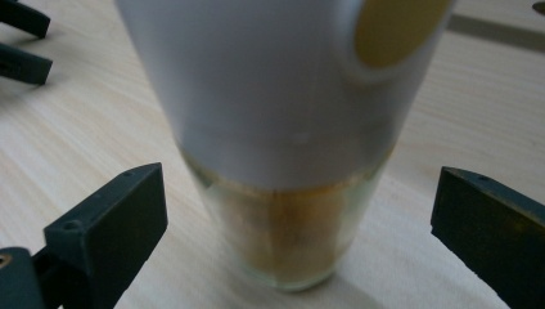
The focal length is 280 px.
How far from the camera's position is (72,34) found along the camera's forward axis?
330 mm

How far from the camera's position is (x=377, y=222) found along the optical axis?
6.79 inches

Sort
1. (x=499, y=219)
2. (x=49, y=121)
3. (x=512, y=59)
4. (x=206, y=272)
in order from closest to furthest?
(x=499, y=219) → (x=206, y=272) → (x=49, y=121) → (x=512, y=59)

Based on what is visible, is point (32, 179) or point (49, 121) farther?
point (49, 121)

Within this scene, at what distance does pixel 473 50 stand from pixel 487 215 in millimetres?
301

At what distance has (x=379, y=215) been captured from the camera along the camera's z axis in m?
0.17

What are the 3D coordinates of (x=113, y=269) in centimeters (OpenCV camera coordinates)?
(-3.7, 2.7, 6.6)

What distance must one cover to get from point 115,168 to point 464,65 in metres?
0.34

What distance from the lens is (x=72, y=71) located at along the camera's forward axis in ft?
0.93

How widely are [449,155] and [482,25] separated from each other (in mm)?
233

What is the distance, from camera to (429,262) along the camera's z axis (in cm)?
15.6

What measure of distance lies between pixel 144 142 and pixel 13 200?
0.296ft

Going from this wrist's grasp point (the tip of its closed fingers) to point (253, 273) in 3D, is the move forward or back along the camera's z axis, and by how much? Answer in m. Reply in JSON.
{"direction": "forward", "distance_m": 0.038}

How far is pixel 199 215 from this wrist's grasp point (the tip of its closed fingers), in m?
0.09

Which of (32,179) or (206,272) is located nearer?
(206,272)

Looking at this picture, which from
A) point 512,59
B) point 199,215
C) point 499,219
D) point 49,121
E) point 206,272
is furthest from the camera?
point 512,59

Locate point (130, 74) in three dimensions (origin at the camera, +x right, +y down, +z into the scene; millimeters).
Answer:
(-142, -82, 281)

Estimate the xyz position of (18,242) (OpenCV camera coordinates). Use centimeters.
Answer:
(-15.3, 5.3, 16.8)

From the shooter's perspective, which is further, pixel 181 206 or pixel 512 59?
pixel 512 59

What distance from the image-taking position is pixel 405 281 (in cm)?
15.0

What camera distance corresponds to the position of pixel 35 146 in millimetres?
219

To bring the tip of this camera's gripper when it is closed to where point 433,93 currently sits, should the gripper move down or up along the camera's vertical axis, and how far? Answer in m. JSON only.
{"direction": "up", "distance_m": 0.065}

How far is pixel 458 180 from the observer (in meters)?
0.08

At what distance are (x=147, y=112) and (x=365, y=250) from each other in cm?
20.3

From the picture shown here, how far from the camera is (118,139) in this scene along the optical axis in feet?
0.73

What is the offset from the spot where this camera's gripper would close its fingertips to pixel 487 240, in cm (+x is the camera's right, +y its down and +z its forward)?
(5.0, 1.5, -3.7)
